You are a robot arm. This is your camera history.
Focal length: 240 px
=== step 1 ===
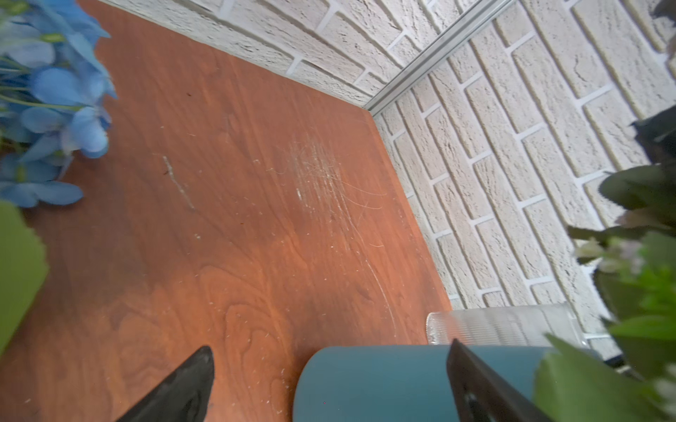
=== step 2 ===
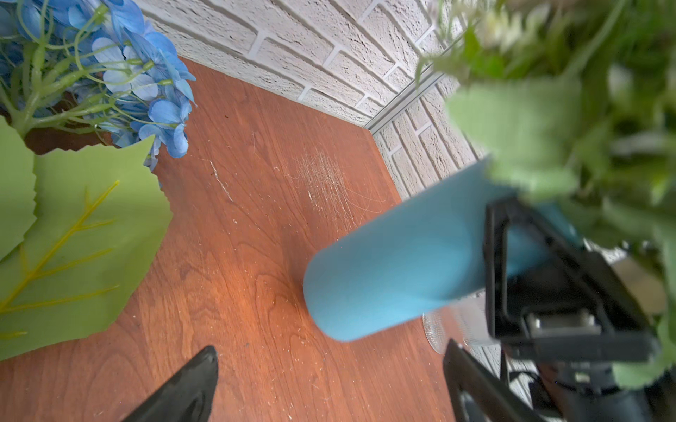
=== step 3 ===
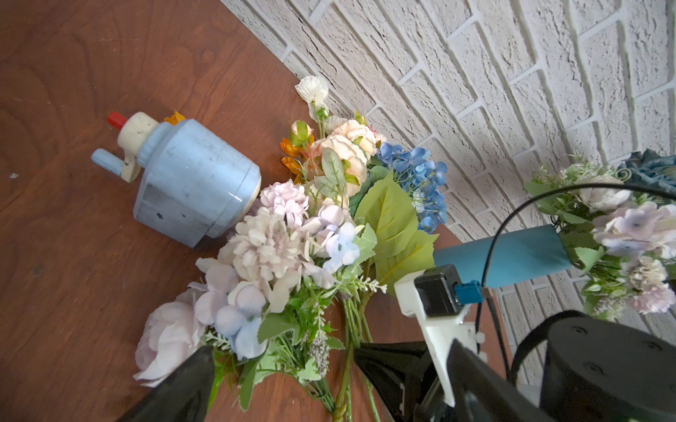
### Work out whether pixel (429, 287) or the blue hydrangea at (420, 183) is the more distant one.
Of pixel (429, 287) and the blue hydrangea at (420, 183), the one sitting further away is the blue hydrangea at (420, 183).

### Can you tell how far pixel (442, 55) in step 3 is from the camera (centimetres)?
Pixel (442, 55) in step 3 lies at roughly 40.4 cm from the camera.

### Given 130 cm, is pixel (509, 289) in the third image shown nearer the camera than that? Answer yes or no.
Yes.

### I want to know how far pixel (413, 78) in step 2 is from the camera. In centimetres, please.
Pixel (413, 78) in step 2 sits 62.8 cm from the camera.

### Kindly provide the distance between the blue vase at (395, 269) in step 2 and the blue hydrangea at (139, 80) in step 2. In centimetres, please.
The estimated distance from the blue hydrangea at (139, 80) in step 2 to the blue vase at (395, 269) in step 2 is 25.6 cm.

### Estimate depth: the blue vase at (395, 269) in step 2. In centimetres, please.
The blue vase at (395, 269) in step 2 has a depth from the camera of 18.3 cm.

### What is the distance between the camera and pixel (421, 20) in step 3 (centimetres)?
The depth of pixel (421, 20) in step 3 is 37.1 cm.

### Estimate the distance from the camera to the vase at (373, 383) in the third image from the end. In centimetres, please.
The depth at the vase at (373, 383) in the third image from the end is 17.3 cm.

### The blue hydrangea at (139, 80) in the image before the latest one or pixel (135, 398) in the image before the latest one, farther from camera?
Looking at the blue hydrangea at (139, 80) in the image before the latest one and pixel (135, 398) in the image before the latest one, the one further back is the blue hydrangea at (139, 80) in the image before the latest one.

